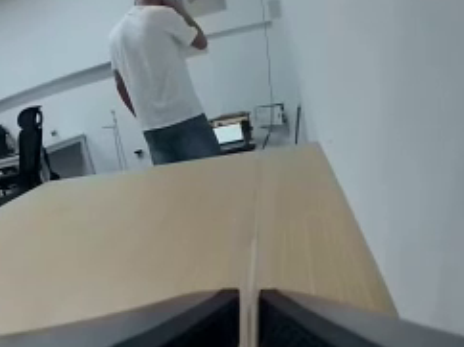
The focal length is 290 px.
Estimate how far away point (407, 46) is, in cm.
14.7
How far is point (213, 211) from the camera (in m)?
0.51
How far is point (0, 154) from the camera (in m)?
3.38
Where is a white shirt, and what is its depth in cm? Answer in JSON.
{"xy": [148, 45], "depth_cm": 142.3}
